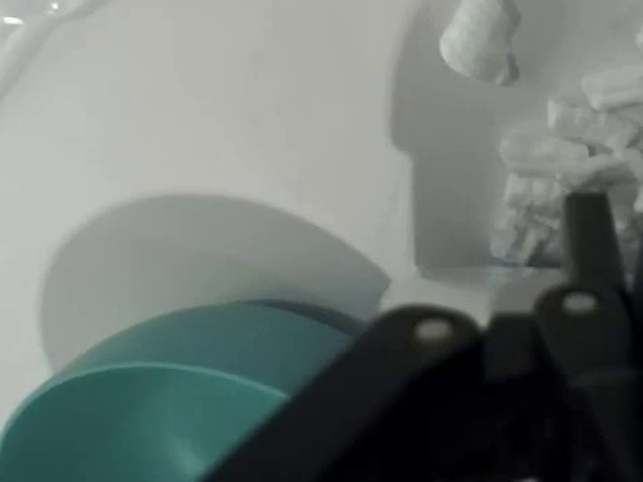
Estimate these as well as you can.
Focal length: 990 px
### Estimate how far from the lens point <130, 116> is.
Somewhere near 366 millimeters.

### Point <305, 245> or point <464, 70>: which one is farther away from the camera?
Point <305, 245> is deeper.

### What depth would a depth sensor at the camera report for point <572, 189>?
It's about 320 millimeters away.

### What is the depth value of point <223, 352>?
Looks like 334 millimeters.

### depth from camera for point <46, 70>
Maybe 368 millimeters.

